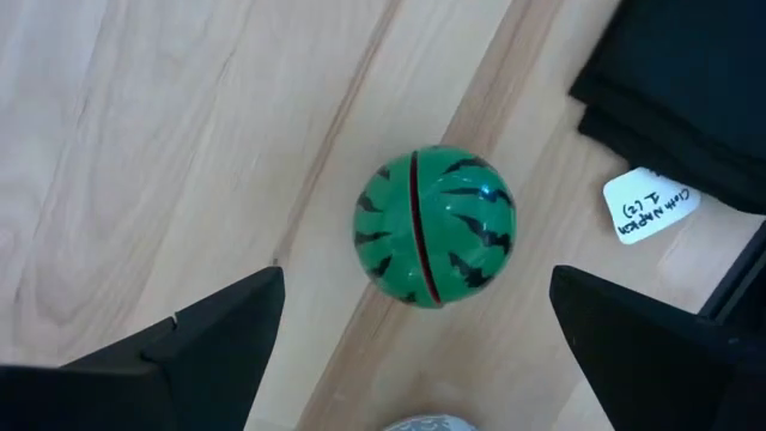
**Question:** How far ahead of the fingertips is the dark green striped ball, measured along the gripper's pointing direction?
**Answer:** 1.8 cm

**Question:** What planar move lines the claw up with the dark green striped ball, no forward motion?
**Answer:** right 0.5 cm, then up 1.1 cm

